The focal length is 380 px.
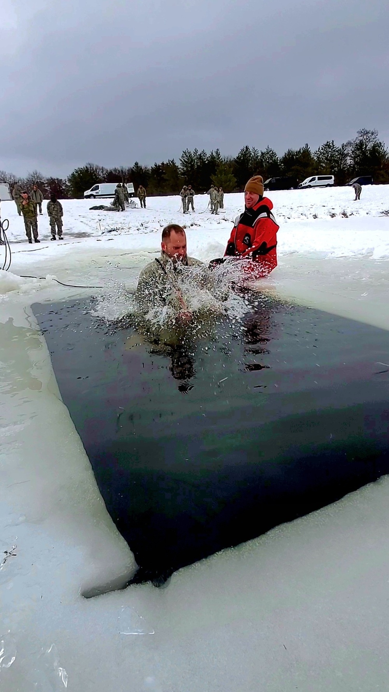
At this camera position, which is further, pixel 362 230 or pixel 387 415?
pixel 362 230

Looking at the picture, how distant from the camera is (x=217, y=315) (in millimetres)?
4195

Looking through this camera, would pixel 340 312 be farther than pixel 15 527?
Yes

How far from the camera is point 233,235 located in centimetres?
584

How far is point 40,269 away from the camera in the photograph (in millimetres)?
8820

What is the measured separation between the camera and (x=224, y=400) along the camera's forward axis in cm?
235

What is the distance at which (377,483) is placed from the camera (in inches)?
70.3

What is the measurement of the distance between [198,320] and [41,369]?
1.60m

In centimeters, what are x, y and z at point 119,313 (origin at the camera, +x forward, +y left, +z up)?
(450, 90, 38)

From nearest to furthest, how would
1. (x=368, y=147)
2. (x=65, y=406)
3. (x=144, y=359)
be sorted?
(x=65, y=406)
(x=144, y=359)
(x=368, y=147)

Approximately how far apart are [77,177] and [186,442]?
48894 millimetres

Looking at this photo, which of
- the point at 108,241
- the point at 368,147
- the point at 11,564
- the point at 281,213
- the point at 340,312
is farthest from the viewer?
the point at 368,147

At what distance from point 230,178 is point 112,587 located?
138ft

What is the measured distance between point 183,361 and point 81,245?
434 inches

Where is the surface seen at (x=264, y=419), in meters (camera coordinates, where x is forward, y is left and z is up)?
(2.14, -0.40, -0.42)

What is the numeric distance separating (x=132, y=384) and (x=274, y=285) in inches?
153

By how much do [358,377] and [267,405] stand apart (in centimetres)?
77

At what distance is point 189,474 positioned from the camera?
1759mm

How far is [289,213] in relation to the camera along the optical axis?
21.8 metres

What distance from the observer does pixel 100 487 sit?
1790 millimetres

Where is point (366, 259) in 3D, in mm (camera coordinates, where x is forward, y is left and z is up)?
(7832, -3589, 1796)

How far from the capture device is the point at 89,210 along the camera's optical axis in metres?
25.1

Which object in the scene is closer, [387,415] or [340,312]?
[387,415]
